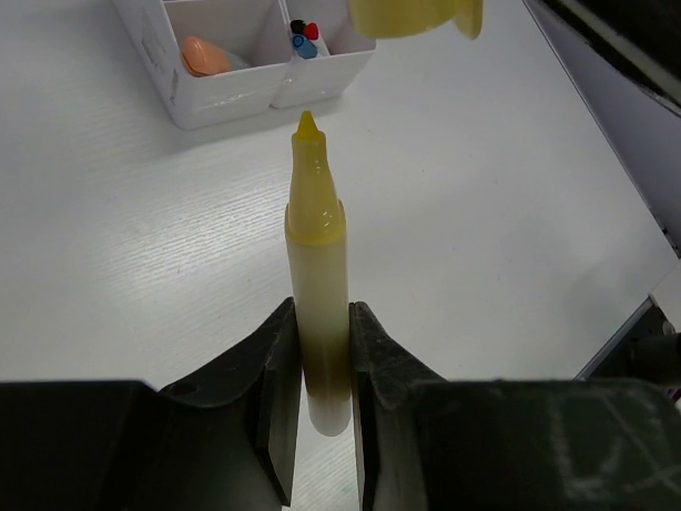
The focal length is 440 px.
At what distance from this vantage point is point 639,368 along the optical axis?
511mm

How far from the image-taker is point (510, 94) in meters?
0.597

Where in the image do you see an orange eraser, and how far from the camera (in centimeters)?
(205,55), 29.9 centimeters

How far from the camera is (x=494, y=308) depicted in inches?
18.20

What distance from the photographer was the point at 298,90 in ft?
1.315

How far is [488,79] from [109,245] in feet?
1.683

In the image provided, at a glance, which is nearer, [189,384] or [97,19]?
[189,384]

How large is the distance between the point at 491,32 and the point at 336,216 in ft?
2.134

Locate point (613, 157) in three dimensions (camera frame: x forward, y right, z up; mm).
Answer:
(670, 427, 152)

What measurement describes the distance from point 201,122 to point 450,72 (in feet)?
1.118

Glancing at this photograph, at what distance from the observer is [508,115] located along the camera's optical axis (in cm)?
58.0

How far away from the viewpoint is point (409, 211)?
45.2cm

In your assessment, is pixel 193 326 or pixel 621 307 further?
pixel 621 307

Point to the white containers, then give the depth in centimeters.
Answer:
(224, 99), 35.1 centimeters

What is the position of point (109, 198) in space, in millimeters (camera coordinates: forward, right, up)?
(326, -174, 42)

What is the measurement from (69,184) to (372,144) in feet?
0.915

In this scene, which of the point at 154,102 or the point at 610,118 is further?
the point at 610,118

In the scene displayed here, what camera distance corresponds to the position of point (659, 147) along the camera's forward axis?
0.674m

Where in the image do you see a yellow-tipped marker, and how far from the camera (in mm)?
(315, 211), 94 mm

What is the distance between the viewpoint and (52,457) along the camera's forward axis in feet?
0.101
